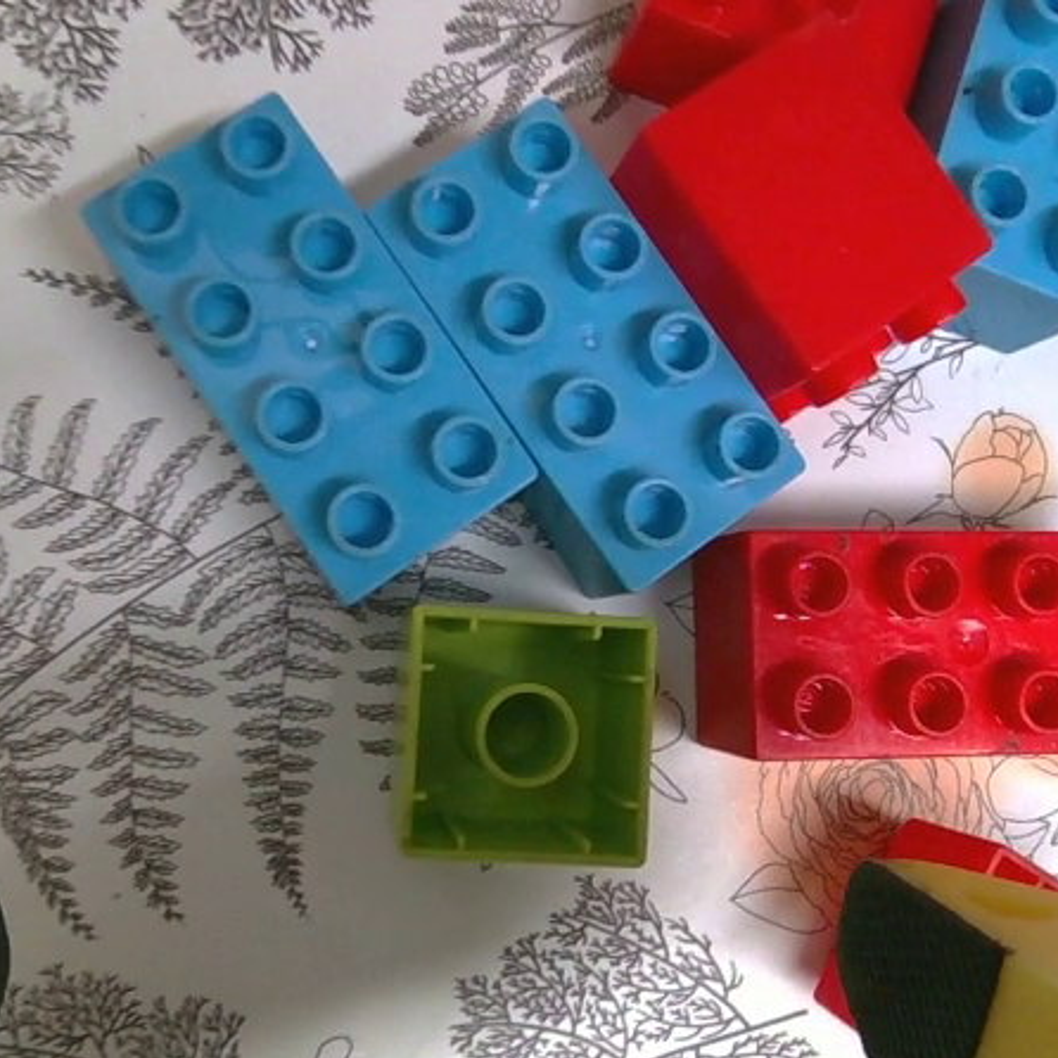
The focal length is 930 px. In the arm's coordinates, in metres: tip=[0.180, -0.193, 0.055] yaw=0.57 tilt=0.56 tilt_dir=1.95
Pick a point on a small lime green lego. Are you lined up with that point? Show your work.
Small lime green lego: pixel (530, 734)
Where the gripper would land: (383, 833)
Error right in the image: about 0.019 m
Error up in the image: about 0.015 m
Image right, in the arm's axes = (cos(yaw), sin(yaw)) = (cos(0.57), sin(0.57)) = (0.842, 0.540)
Image up, in the arm's axes = (-sin(yaw), cos(yaw)) = (-0.540, 0.842)
Move = error right * image right + error up * image up = 0.019 * (0.842, 0.540) + 0.015 * (-0.540, 0.842) = (0.008, 0.023) m
New position = tip + move = (0.180, -0.193) + (0.008, 0.023) = (0.188, -0.170) m
Distance to move = sqrt(0.008^2 + 0.023^2) = 0.024 m
Lined up (within 0.02 m)? 0.024 >= 0.02, so no
